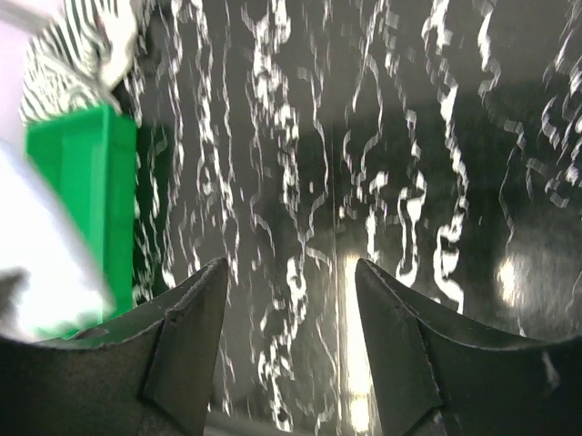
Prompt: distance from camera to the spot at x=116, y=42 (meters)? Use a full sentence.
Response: The camera's distance to the spot at x=116, y=42 comes out to 0.571 m.

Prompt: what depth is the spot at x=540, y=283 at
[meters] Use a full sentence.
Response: The distance between the lens and the spot at x=540, y=283 is 0.310 m.

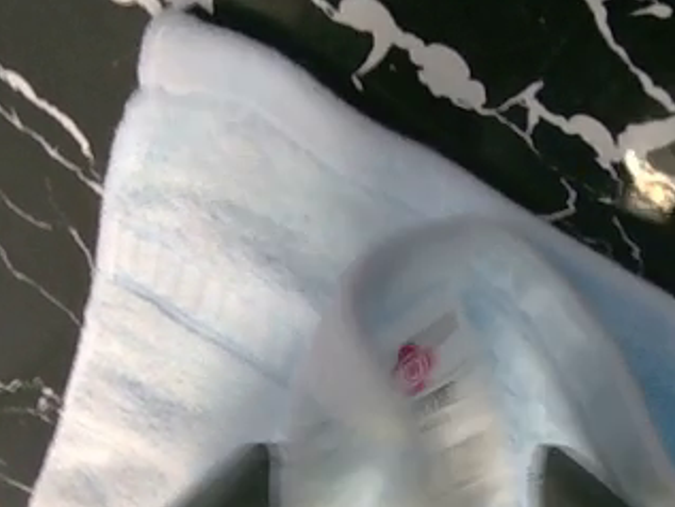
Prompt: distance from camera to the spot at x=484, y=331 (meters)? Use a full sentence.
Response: The camera's distance to the spot at x=484, y=331 comes out to 0.148 m.

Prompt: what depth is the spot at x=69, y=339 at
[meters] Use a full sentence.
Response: The distance between the lens and the spot at x=69, y=339 is 0.250 m.

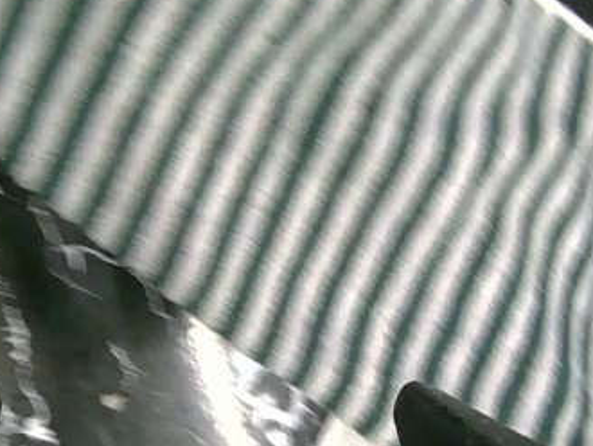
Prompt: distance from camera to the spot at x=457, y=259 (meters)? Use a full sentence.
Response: The camera's distance to the spot at x=457, y=259 comes out to 0.305 m.

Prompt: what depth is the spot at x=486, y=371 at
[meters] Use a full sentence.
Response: The distance between the lens and the spot at x=486, y=371 is 0.313 m.

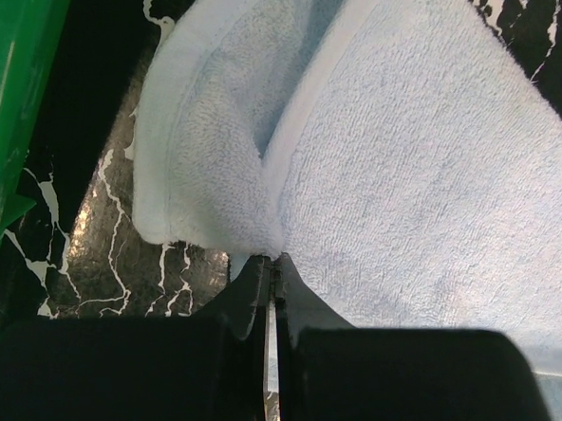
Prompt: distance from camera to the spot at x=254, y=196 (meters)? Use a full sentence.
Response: The camera's distance to the spot at x=254, y=196 comes out to 0.150 m.

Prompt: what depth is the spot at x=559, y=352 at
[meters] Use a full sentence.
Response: The distance between the lens and the spot at x=559, y=352 is 0.223 m.

